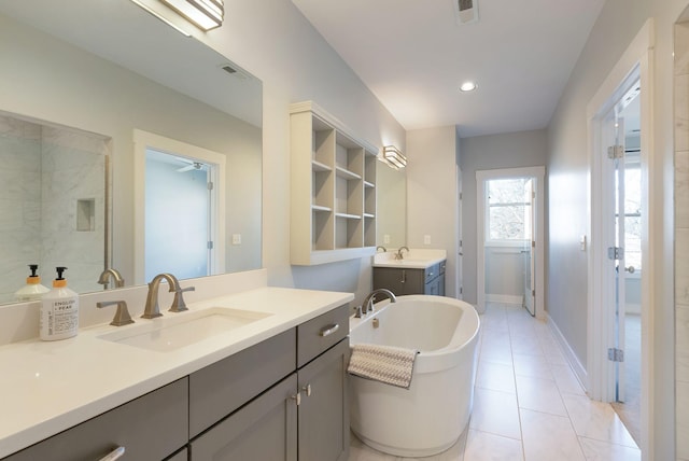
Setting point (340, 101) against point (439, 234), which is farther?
point (439, 234)

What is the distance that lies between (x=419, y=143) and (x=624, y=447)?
3635 mm

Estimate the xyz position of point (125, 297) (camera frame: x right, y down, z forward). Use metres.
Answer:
(-0.76, 0.23, 1.13)

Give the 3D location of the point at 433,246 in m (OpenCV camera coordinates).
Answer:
(1.18, 0.21, 4.38)

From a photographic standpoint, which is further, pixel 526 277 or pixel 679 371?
pixel 526 277

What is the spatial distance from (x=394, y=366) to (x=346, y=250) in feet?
3.20

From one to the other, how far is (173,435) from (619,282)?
2.67 m

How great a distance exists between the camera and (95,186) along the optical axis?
1.05 meters

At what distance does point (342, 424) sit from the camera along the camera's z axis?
1481 millimetres

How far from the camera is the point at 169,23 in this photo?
1.31 m

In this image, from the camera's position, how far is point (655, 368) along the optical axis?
4.56 feet

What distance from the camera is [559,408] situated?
7.18 feet

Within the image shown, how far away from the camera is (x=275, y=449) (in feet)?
3.40

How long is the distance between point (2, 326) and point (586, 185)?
10.3 feet

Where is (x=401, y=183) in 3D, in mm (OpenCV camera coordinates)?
(745, -617, 4332)

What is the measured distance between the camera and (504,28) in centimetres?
227

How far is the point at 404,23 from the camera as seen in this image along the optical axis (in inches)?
87.3

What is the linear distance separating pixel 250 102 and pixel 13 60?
37.0 inches

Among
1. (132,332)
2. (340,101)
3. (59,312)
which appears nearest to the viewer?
(59,312)

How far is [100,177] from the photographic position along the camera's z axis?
107 cm

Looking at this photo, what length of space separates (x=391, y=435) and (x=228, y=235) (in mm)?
1334

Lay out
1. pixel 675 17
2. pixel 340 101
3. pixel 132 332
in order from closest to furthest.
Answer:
1. pixel 132 332
2. pixel 675 17
3. pixel 340 101

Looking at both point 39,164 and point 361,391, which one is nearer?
point 39,164
